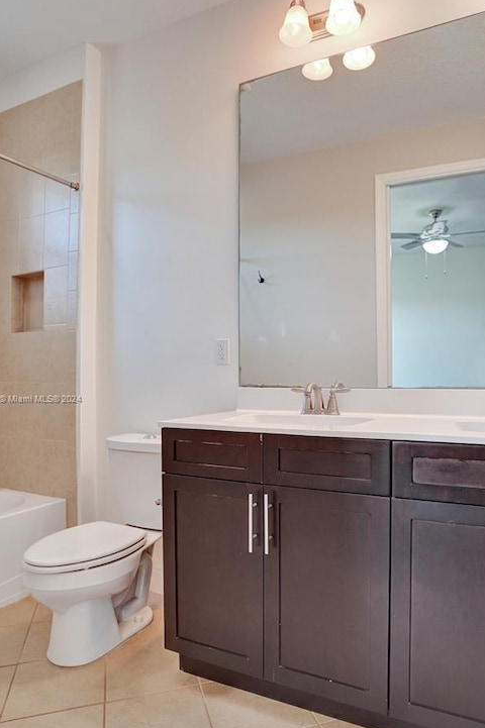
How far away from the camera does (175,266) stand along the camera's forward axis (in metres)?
2.33

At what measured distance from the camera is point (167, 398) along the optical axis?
7.62 feet

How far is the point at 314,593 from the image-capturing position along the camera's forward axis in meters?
1.32

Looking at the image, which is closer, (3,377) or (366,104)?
(366,104)

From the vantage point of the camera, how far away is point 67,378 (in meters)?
2.64

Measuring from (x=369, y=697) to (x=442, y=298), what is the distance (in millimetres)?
1279

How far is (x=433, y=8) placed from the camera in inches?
69.7

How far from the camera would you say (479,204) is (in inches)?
64.9

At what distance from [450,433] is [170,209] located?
1725 mm

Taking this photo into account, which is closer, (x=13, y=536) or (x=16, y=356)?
(x=13, y=536)

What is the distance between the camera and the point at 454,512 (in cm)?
115

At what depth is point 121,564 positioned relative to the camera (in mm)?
1706

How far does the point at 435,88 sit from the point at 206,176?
100 centimetres

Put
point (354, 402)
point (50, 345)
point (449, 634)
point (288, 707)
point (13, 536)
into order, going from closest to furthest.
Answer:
1. point (449, 634)
2. point (288, 707)
3. point (354, 402)
4. point (13, 536)
5. point (50, 345)

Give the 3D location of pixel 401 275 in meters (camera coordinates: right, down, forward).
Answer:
(0.59, -0.32, 1.76)

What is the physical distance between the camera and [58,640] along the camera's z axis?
67.0 inches

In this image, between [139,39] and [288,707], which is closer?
[288,707]

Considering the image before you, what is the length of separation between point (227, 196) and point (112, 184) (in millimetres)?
755

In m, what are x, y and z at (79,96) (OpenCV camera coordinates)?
(-0.84, -1.38, 2.67)

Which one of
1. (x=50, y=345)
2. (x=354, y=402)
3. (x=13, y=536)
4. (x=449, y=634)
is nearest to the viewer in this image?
(x=449, y=634)

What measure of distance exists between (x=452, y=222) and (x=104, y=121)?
1.89m

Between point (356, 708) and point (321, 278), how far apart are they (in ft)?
4.86

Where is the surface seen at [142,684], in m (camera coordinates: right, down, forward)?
(-0.33, 1.07, 1.55)
